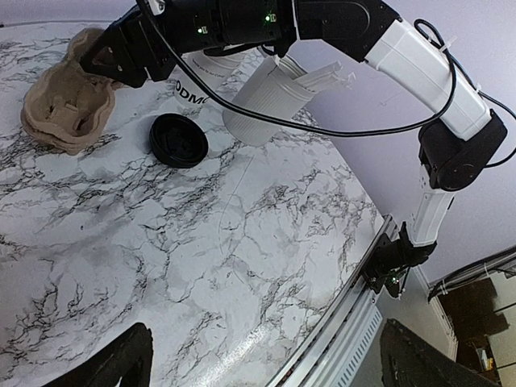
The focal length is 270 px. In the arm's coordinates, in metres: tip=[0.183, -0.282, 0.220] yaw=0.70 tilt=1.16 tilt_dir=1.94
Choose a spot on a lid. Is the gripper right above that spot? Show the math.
Lid: pixel (178, 140)
Spot straight below the gripper: (141, 348)
Offset right in the image ≈ -0.008 m (measured parallel to the ground, though from here the point appears right of the landing spot)
Offset up in the image ≈ 0.287 m
Image right, in the arm's axes = (cos(yaw), sin(yaw)) = (cos(0.70), sin(0.70)) = (0.765, 0.644)
Image up, in the arm's axes = (-sin(yaw), cos(yaw)) = (-0.644, 0.765)
Move = offset right × image right + offset up × image up = -0.008 × (0.765, 0.644) + 0.287 × (-0.644, 0.765) = (-0.191, 0.214) m
Target = tip + move = (0.183, -0.282) + (-0.191, 0.214) = (-0.008, -0.068) m
Distance to move = √((-0.191)² + 0.214²) = 0.287 m
Lined up (within 0.02 m)? 0.287 ≥ 0.02, so no
